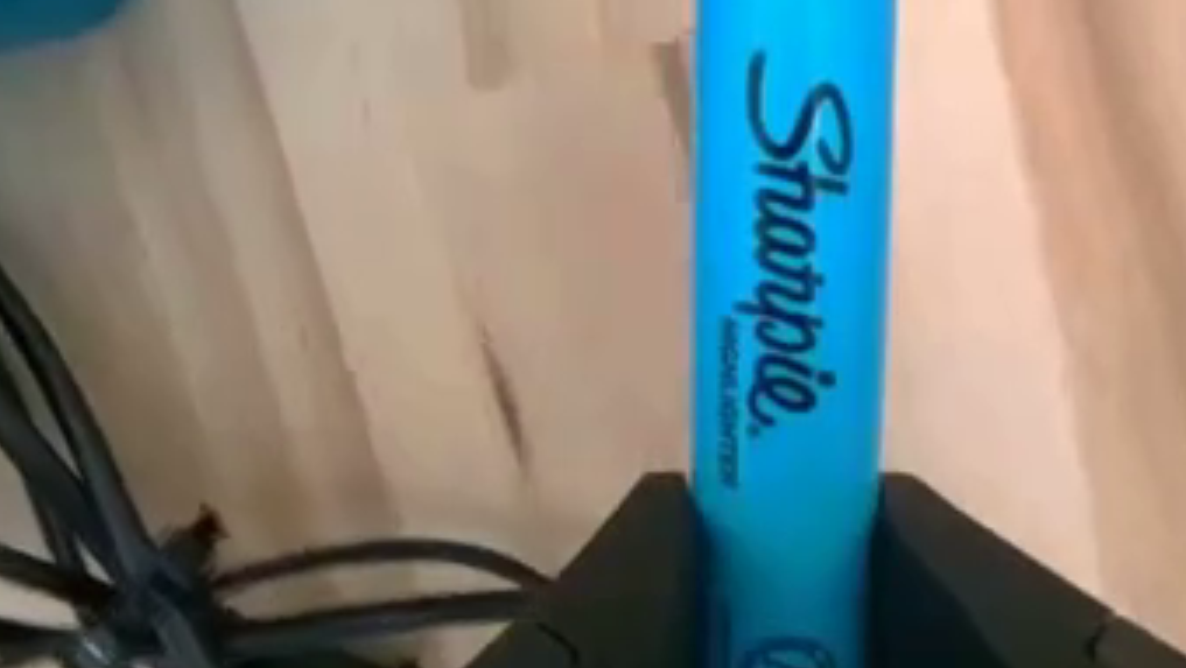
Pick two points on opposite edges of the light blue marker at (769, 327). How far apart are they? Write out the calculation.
True span ≈ 1.5 cm
Edges: (694, 327), (886, 329)
Span in pixels = √((886 - 694)² + (329 - 327)²) = 192 px
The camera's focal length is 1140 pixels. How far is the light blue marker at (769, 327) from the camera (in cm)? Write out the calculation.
Distance from the camera = focal length · true span / span in pixels = 1140 · 1.5 / 192 = 8.9 cm
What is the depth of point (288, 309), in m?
0.18
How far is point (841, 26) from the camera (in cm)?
8.6
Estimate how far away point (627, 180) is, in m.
0.18
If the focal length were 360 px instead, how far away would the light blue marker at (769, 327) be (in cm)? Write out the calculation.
Distance from the camera = focal length · true span / span in pixels = 360 · 1.5 / 192 = 2.8 cm
